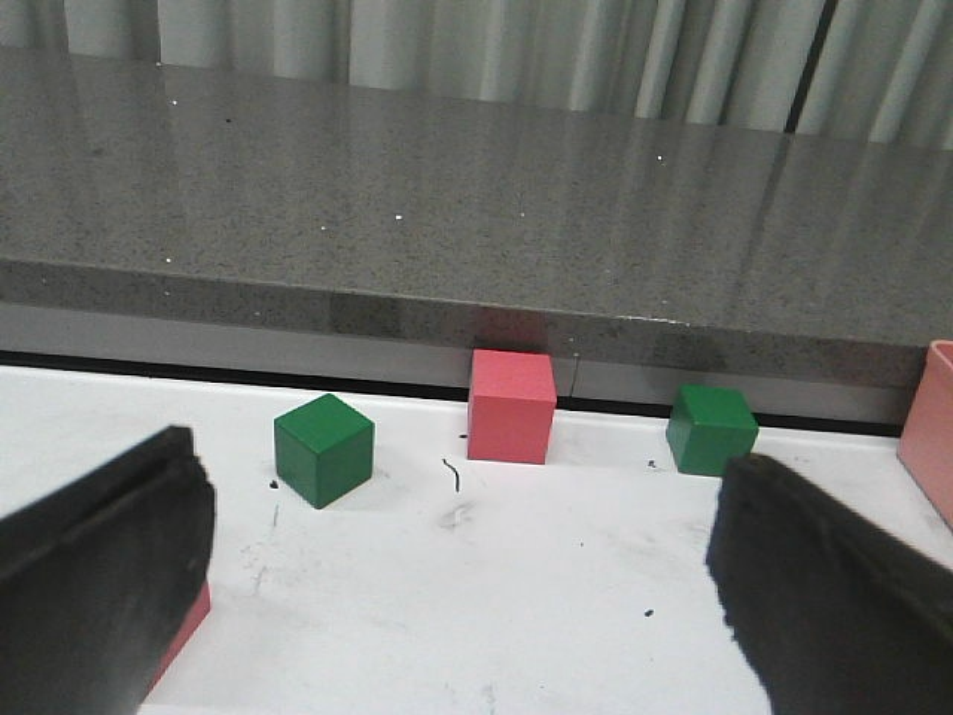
grip width for the pink cube at column 511, row 383	5.9 cm
depth at the pink cube at column 511, row 383	52.7 cm
